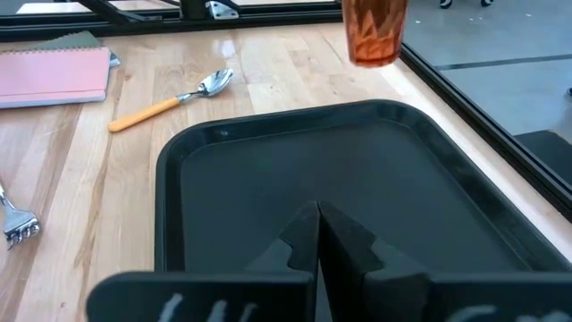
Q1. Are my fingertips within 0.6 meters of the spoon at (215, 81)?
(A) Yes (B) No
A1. A

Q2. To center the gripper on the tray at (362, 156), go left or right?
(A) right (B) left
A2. A

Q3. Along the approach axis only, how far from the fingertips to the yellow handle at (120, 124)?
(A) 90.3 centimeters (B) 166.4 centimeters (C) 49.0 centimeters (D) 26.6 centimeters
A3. D

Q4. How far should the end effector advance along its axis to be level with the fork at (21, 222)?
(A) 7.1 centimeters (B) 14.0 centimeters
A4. B

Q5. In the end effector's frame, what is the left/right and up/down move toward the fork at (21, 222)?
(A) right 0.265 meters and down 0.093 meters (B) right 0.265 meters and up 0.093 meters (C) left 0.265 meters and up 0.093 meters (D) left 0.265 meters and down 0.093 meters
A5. D

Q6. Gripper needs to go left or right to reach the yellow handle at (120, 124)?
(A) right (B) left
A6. B

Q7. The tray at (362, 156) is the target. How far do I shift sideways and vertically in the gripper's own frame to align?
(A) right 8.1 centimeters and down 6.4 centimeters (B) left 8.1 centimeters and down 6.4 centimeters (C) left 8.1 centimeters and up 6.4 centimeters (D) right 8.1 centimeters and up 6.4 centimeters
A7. A

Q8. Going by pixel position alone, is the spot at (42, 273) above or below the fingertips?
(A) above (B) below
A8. B

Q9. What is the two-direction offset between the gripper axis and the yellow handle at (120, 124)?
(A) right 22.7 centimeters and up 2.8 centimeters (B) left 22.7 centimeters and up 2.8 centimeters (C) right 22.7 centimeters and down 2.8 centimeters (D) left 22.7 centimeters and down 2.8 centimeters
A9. D

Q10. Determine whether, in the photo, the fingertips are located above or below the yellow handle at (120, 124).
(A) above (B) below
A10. B

